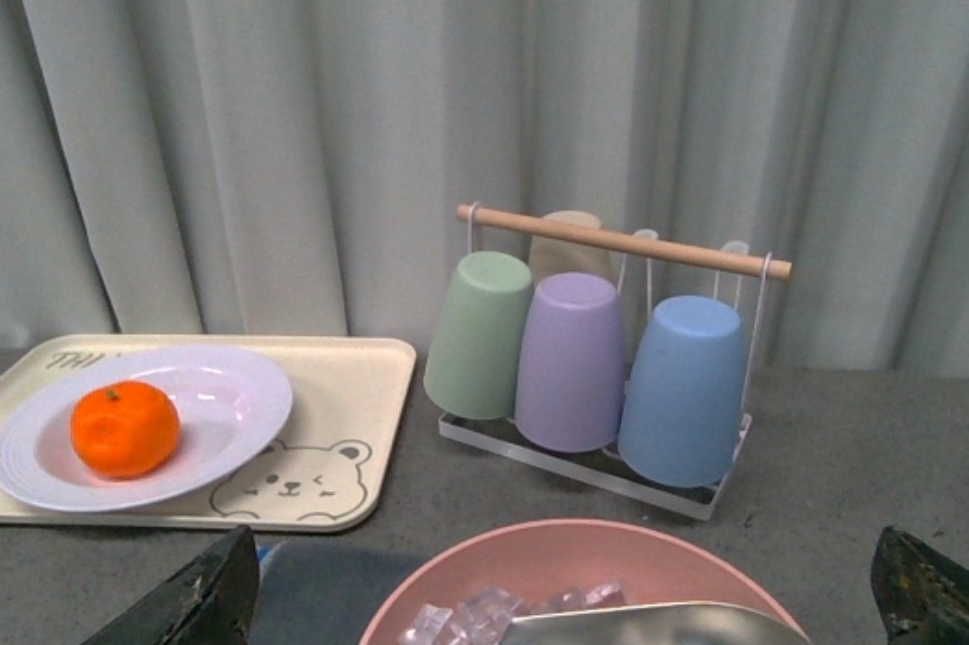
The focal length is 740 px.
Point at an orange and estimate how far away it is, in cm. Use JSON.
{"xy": [124, 425], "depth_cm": 53.1}
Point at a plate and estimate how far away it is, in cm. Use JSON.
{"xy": [232, 394], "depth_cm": 65.1}
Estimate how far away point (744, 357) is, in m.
0.45
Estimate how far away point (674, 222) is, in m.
0.68
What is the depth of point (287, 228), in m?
0.67
